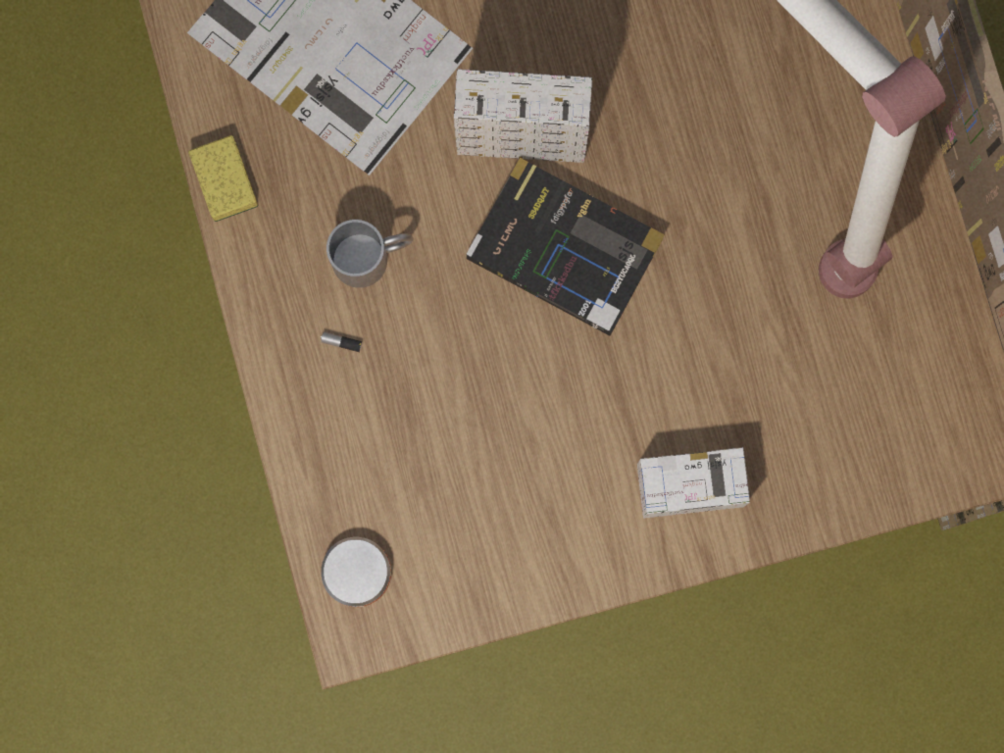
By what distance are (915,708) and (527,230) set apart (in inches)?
44.67

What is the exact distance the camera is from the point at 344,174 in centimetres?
298.2

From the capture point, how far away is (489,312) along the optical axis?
2.96m

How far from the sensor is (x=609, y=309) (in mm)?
2928

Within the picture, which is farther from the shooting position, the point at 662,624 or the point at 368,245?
the point at 662,624

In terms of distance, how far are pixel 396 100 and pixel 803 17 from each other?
2.575 ft

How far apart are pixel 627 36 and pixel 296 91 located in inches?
16.78

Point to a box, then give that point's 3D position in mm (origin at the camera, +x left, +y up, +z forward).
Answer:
(522, 115), at (-24, 308, 2784)

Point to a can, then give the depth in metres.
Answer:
(356, 572), 2.884 metres

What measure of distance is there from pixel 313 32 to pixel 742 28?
1.791 ft

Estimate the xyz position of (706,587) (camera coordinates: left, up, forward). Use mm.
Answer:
(-315, -325, 3637)

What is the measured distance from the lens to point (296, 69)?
9.838 feet

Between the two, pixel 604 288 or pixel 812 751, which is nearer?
pixel 604 288

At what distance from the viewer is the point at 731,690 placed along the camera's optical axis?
11.868 feet

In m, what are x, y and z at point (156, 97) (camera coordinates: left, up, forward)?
(0.546, 0.441, 3.736)

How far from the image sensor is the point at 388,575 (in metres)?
2.89

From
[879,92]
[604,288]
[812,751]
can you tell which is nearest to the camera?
[879,92]

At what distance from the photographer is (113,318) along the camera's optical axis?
369.2 centimetres

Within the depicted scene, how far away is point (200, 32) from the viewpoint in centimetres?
300.5
